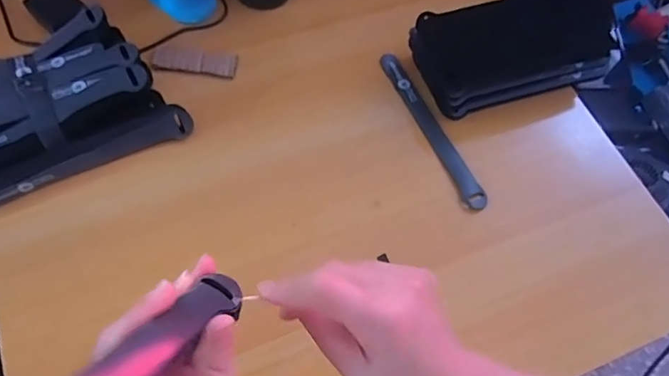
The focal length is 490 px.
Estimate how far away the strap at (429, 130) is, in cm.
49.1
